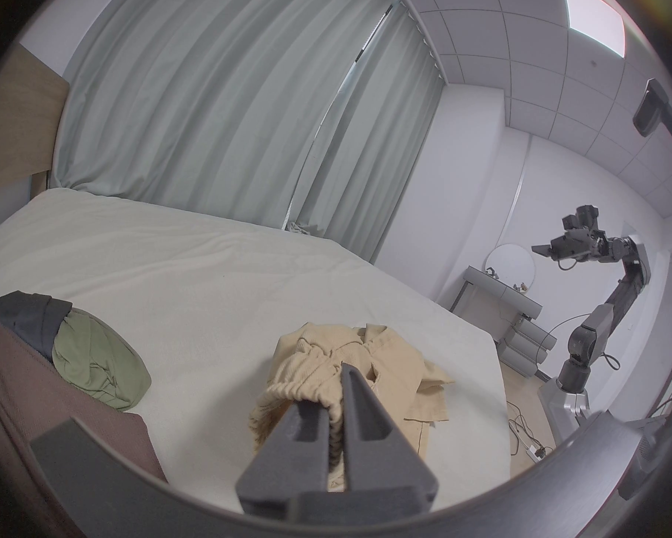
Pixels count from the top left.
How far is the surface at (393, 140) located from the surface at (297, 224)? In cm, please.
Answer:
124.4 centimeters
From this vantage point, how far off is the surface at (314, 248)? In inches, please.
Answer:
Somewhere near 45.6 inches.
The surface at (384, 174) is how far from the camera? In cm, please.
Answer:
About 178.3 centimeters.
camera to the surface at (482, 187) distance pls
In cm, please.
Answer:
Its depth is about 175.3 centimeters.
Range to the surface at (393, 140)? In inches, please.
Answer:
Maybe 62.9 inches.
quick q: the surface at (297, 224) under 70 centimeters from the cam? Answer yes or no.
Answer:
no
